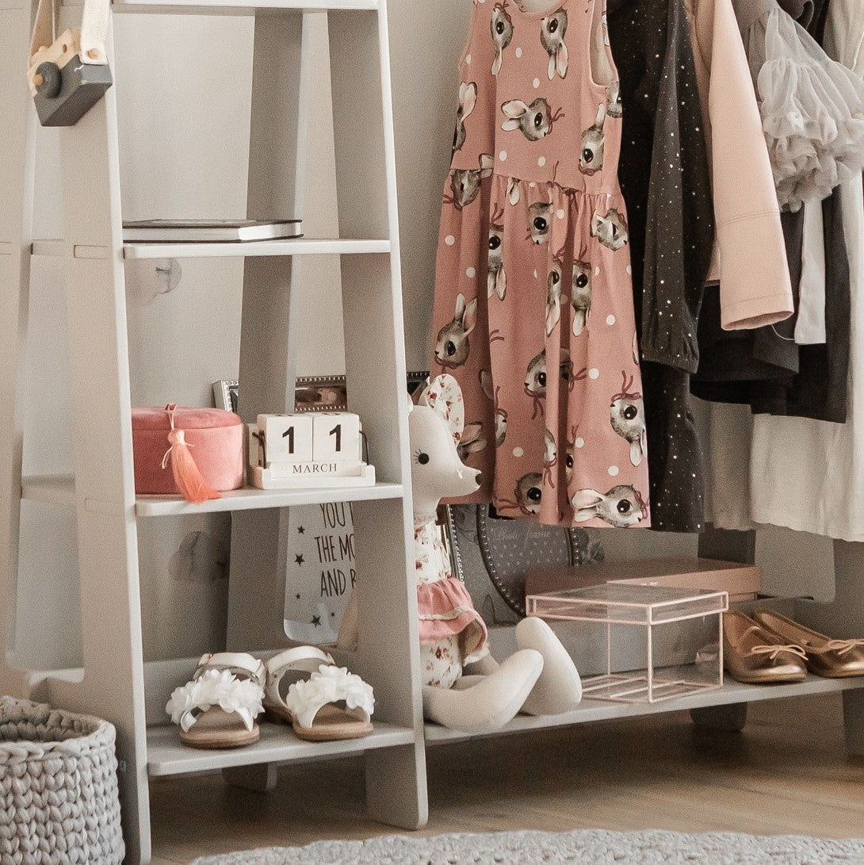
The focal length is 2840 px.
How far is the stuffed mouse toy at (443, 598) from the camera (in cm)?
311.7
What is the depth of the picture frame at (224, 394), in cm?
330.5
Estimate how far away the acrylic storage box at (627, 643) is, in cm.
323.4
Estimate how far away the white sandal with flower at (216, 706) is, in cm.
295.5
